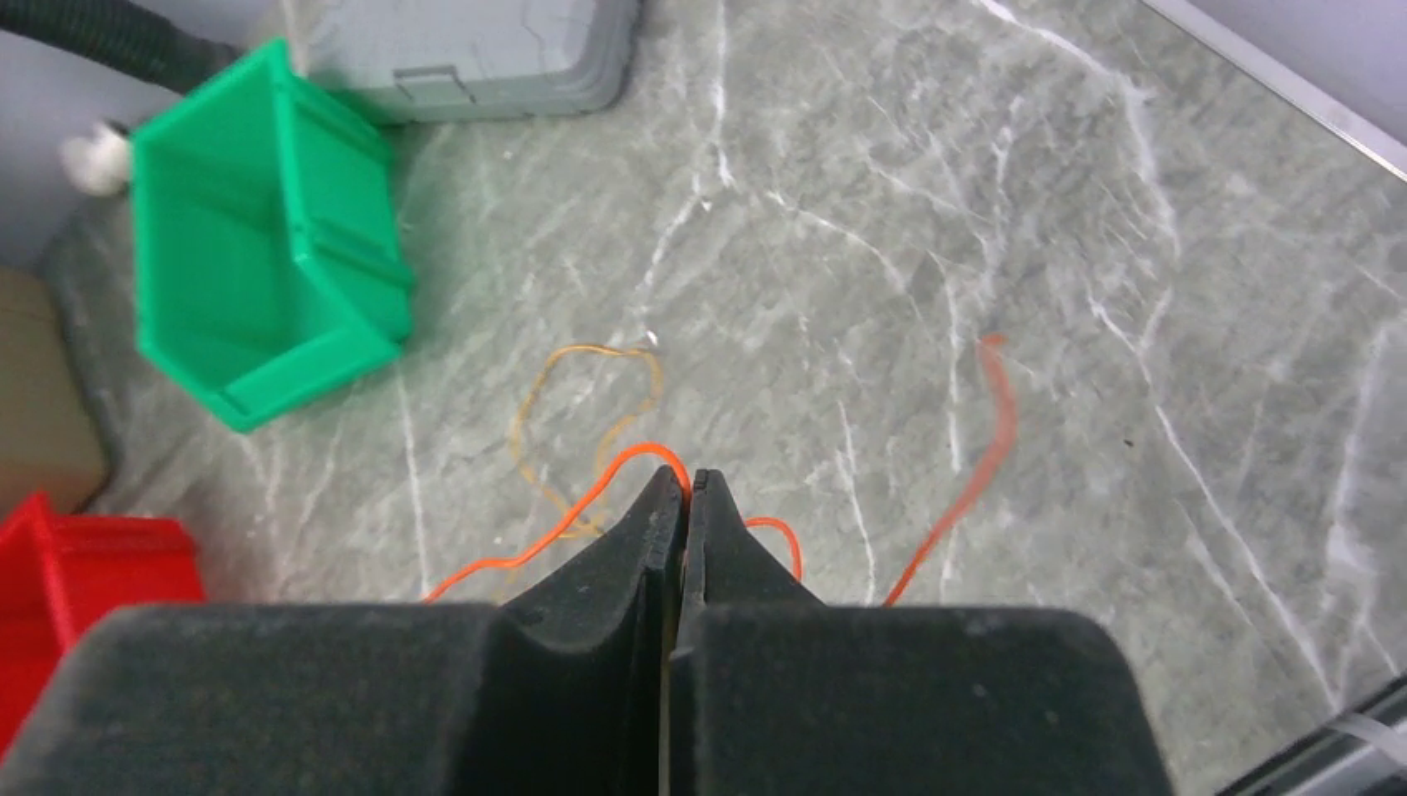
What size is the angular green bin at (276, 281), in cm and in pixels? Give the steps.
Actual size ~ 18.8 cm
Edges: (189, 95), (331, 389)
Apparent size = sqrt((331 - 189)**2 + (389 - 95)**2) = 326 px
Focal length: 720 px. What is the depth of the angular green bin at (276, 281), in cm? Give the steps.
Depth = focal length * actual size / apparent size = 720 * 18.8 / 326 = 41.5 cm
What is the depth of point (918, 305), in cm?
31.5
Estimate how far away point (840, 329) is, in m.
0.325
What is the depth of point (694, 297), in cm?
35.4
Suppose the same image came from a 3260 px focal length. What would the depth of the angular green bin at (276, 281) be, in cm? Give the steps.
Depth = focal length * actual size / apparent size = 3260 * 18.8 / 326 = 188.0 cm
